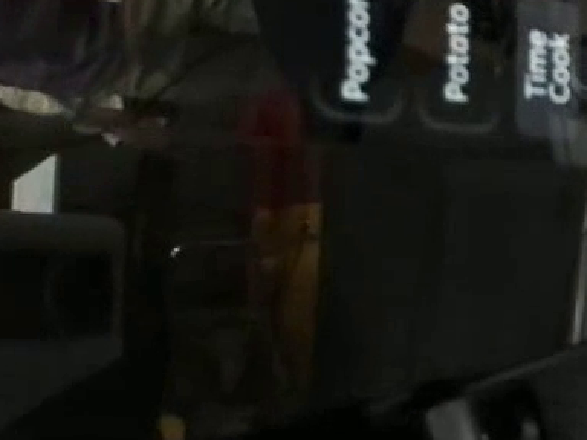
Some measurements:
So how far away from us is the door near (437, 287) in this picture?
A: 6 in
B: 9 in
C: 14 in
A
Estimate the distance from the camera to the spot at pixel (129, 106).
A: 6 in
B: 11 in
A
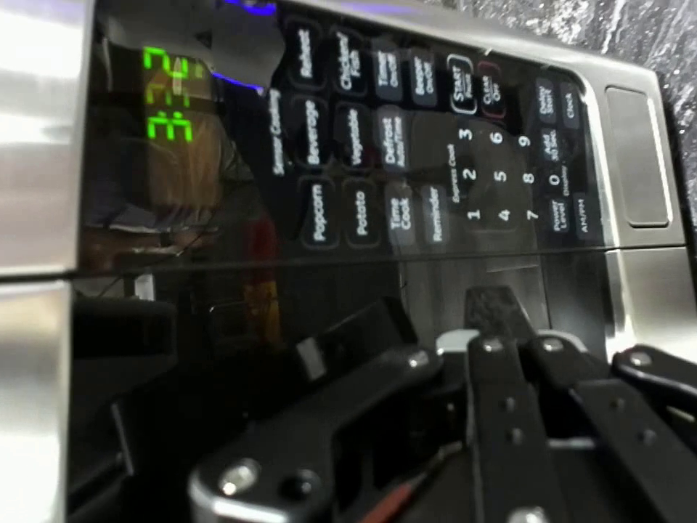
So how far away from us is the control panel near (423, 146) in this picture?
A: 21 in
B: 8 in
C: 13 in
B
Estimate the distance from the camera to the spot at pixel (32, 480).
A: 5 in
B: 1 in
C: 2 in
A
